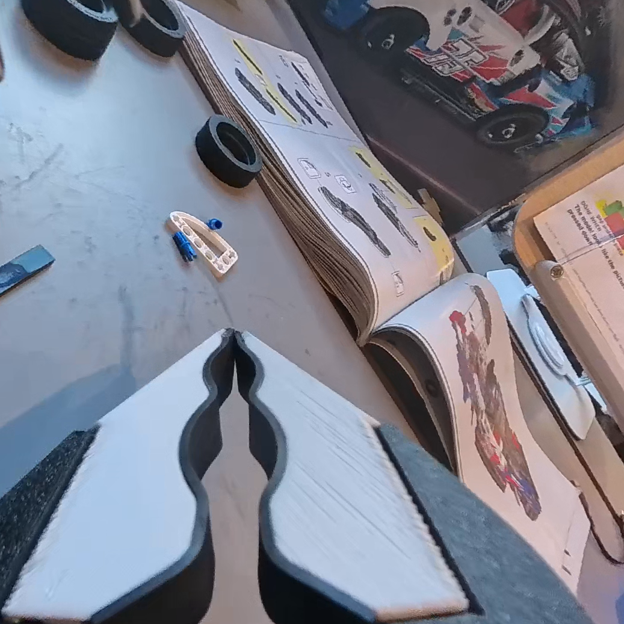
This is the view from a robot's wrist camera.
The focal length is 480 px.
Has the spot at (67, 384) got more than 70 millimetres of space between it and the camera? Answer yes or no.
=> yes
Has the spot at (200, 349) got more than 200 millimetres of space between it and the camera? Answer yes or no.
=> no
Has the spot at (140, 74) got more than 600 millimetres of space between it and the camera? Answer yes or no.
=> no
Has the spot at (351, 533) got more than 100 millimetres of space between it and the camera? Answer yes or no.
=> no
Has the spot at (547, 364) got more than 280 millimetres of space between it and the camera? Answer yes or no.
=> yes
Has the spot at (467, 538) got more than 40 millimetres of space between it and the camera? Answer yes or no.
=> yes
